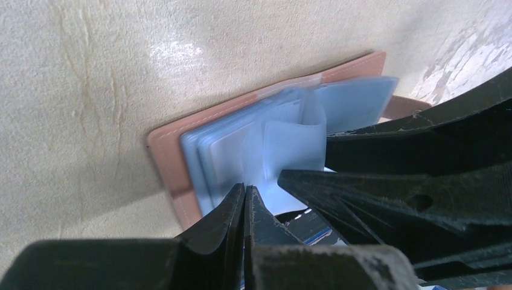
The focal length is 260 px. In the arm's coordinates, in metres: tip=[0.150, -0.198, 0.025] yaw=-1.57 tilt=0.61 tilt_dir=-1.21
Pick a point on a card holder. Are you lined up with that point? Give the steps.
Card holder: pixel (163, 159)
Going straight down, the gripper lands at: (238, 181)
Error right in the image ≈ -0.037 m
Error up in the image ≈ 0.026 m
Image right, in the arm's axes = (cos(yaw), sin(yaw)) = (cos(-1.57), sin(-1.57)) = (0.001, -1.000)
Image up, in the arm's axes = (-sin(yaw), cos(yaw)) = (1.000, 0.001)
Move = error right × image right + error up × image up = -0.037 × (0.001, -1.000) + 0.026 × (1.000, 0.001) = (0.026, 0.037) m
Target = tip + move = (0.150, -0.198) + (0.026, 0.037) = (0.176, -0.161) m
Distance to move = √(0.026² + 0.037²) = 0.045 m
Lined up (within 0.02 m)? 0.045 ≥ 0.02, so no
